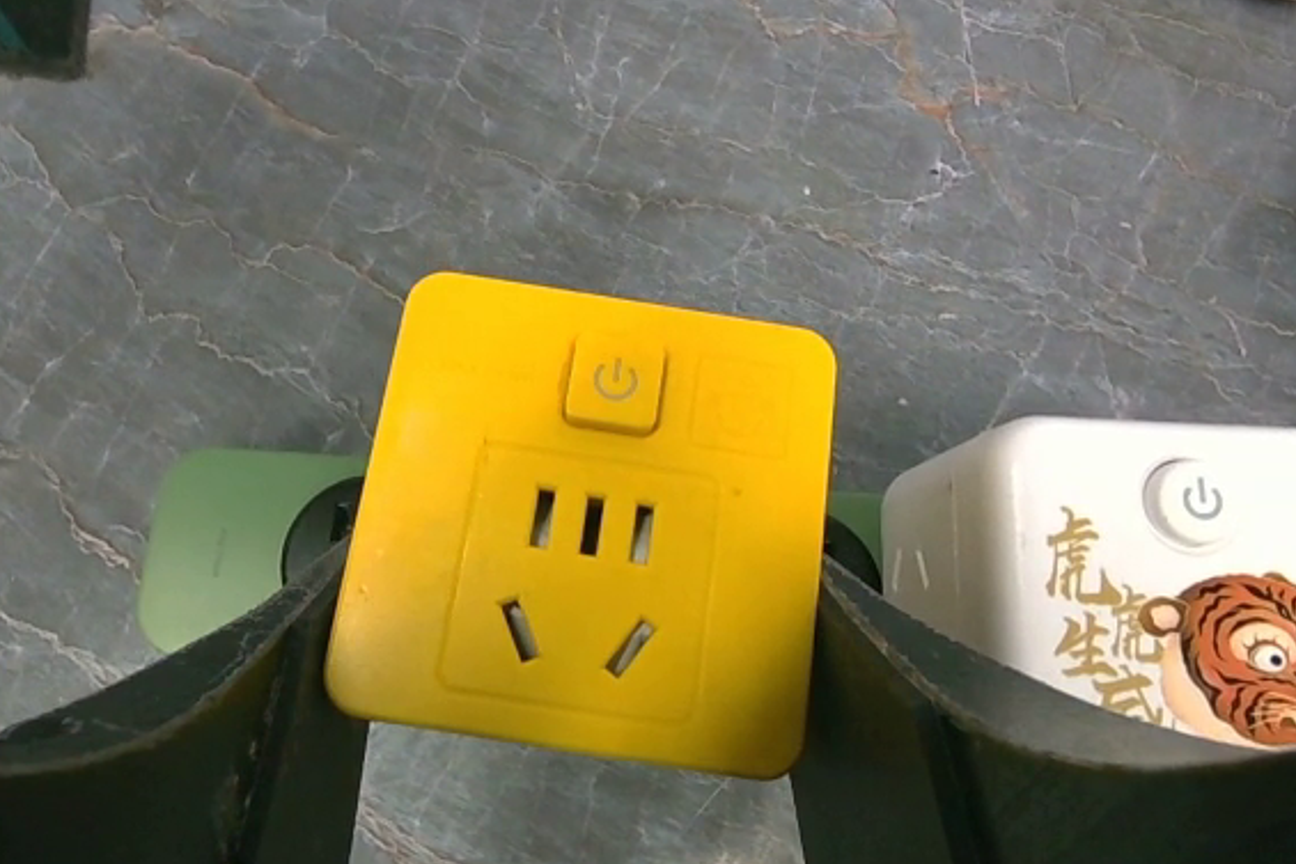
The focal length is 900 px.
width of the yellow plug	56 mm
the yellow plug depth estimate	110 mm
